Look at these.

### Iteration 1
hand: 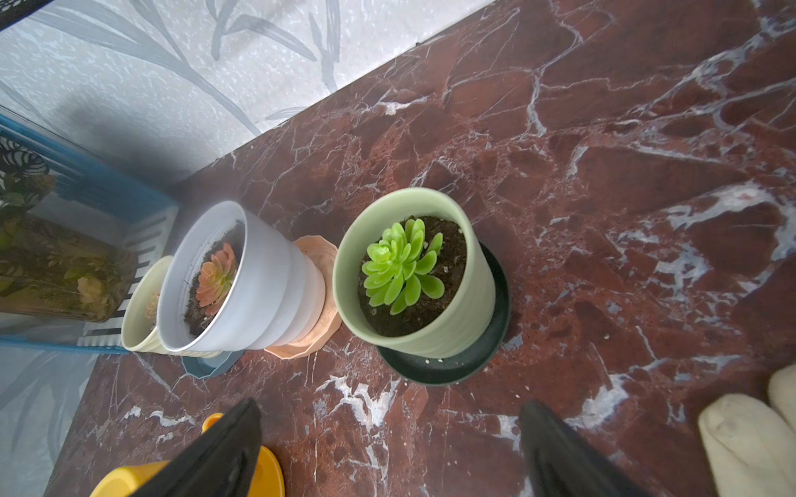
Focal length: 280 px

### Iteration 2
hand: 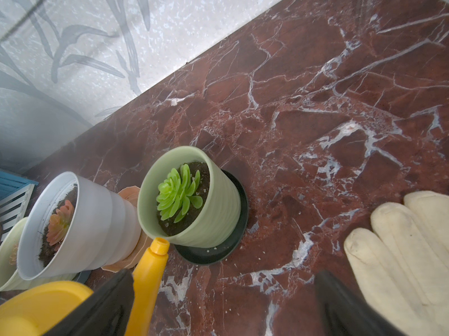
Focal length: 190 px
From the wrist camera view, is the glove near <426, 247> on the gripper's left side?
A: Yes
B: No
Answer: B
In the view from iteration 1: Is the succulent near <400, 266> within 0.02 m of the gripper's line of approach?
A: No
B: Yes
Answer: B
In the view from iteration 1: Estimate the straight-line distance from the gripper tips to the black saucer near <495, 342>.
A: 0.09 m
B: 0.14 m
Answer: B
